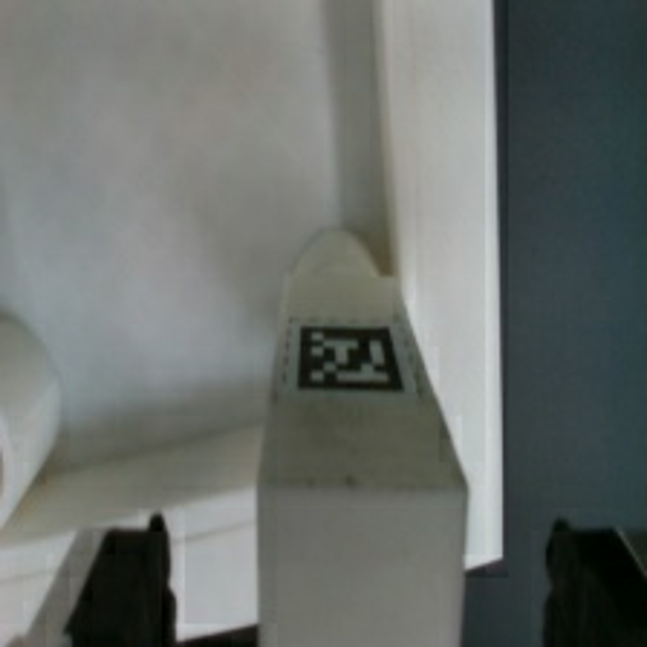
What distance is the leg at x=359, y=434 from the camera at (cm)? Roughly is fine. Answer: 8cm.
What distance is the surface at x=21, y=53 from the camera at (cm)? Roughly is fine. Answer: 14cm.
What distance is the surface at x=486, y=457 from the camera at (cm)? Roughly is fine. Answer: 14cm.
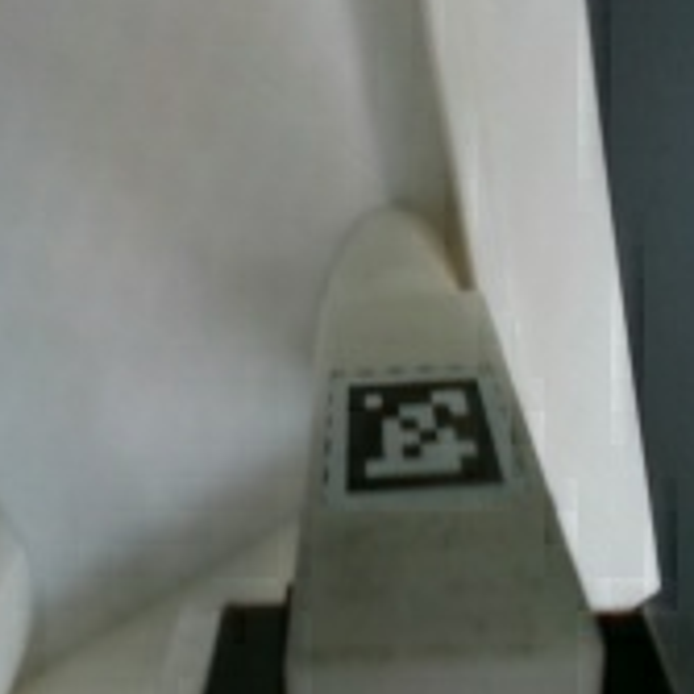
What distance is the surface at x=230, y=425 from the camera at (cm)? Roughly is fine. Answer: 16cm.
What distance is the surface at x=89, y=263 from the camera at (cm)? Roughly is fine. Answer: 15cm.
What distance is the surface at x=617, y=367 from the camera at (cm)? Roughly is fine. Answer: 13cm.
